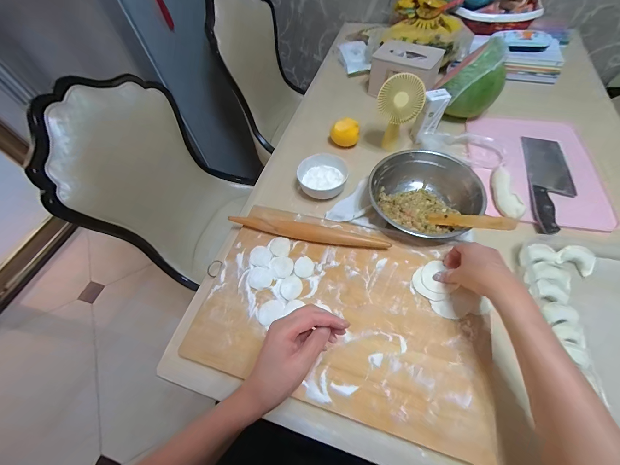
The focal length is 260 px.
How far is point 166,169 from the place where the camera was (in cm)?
75.2

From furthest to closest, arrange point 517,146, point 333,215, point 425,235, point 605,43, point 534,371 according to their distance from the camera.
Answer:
point 605,43, point 517,146, point 333,215, point 425,235, point 534,371

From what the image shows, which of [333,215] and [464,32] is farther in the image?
[464,32]

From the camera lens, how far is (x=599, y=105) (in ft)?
2.315

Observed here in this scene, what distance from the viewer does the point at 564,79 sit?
77.3cm

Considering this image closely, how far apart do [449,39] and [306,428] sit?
0.940m

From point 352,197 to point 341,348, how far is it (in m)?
0.313

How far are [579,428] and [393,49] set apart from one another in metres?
0.831

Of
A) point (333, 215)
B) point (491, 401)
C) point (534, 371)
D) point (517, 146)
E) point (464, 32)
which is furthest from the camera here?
point (464, 32)

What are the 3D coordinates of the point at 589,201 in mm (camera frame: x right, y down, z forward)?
(551, -60, 515)

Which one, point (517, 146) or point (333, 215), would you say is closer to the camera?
point (333, 215)

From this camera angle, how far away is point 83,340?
1334 millimetres

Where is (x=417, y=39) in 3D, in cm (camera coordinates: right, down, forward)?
(30.0, -53.8, 72.9)

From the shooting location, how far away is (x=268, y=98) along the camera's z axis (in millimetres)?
1077

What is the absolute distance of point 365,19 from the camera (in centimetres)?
106.0

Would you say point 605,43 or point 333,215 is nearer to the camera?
point 333,215

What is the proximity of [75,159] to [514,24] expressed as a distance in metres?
1.294

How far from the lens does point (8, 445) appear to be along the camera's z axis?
1163 mm

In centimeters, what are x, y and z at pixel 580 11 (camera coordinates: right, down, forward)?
(90.3, -73.8, 87.3)

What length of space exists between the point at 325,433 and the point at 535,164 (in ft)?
2.237

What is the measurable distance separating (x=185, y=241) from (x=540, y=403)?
89.5 cm

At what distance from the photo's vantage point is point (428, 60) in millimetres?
668

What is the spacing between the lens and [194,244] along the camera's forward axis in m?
0.878
